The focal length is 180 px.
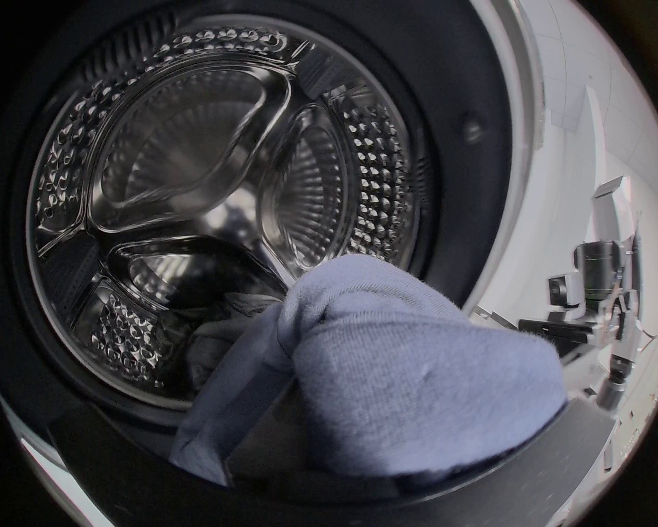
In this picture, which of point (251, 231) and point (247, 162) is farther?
point (251, 231)

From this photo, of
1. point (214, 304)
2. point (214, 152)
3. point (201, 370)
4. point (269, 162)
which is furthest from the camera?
point (214, 304)

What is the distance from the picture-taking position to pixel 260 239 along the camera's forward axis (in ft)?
0.992

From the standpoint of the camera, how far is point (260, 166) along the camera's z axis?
0.241 m

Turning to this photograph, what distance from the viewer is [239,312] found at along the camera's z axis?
26.0cm

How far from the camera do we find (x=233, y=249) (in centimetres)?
28.7

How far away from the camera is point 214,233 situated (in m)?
0.256

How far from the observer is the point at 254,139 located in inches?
8.69

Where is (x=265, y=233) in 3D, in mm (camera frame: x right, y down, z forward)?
(-108, -51, 301)

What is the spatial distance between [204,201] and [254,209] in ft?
0.258

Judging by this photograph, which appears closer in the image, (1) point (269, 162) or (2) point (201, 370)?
(2) point (201, 370)

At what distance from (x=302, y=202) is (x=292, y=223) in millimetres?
45

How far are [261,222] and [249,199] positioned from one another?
1.72 inches

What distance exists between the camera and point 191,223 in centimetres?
22.6

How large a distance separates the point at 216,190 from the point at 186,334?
243 mm

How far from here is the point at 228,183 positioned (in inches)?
8.88

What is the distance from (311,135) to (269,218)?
16.8 cm

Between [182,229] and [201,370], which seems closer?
[201,370]

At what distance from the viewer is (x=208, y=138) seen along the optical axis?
192 millimetres

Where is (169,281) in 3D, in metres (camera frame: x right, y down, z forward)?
(-0.289, 0.034, 0.258)

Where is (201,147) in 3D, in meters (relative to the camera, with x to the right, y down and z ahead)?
(-0.179, -0.165, 0.192)

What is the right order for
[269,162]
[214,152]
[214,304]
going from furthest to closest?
[214,304], [269,162], [214,152]

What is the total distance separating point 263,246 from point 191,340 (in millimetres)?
194
